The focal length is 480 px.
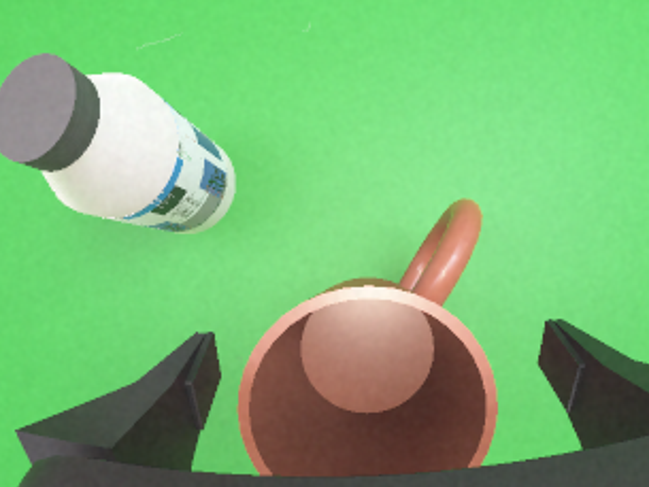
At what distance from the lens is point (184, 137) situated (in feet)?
0.528

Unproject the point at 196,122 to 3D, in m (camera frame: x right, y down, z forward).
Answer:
(-0.065, -0.060, 0.232)

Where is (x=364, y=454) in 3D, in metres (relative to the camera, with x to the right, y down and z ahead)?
(0.014, 0.076, 0.163)

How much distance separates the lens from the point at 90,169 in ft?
0.412

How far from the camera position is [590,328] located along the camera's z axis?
21.0 cm

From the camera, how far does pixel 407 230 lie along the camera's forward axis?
0.220 meters

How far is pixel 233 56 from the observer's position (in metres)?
0.232

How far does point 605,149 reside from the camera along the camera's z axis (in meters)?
0.213

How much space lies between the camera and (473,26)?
22.2cm

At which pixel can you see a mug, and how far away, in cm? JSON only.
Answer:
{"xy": [375, 373], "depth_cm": 21.5}

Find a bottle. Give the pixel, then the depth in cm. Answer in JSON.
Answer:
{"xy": [111, 147], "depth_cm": 12.7}

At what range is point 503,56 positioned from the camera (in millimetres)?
220
